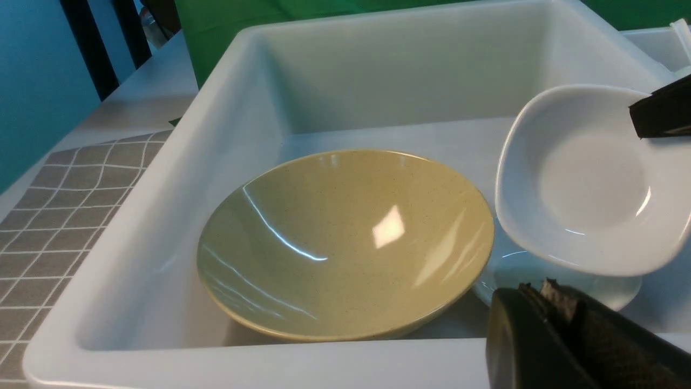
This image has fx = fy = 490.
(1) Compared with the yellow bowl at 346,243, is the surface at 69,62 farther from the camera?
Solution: Yes.
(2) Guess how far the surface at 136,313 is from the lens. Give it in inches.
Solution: 11.0 in.
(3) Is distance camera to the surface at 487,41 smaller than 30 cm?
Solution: No.
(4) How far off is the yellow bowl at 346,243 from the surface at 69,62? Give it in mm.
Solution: 728 mm.
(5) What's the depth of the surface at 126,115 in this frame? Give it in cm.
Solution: 80.3 cm.
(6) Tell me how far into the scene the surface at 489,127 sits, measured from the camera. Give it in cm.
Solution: 63.7 cm.
